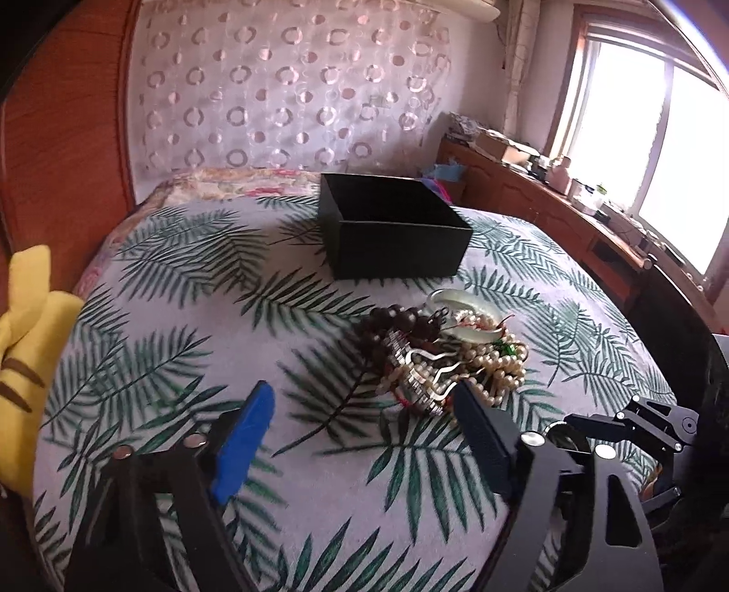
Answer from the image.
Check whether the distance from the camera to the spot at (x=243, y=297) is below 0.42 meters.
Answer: yep
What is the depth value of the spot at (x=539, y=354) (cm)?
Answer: 21.9 centimeters
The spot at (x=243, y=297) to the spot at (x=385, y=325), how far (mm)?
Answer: 117 millimeters
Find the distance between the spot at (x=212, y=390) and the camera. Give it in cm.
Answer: 15.0 centimeters
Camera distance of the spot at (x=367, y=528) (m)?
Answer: 0.110 meters
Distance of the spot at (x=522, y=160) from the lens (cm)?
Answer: 146.8 centimeters
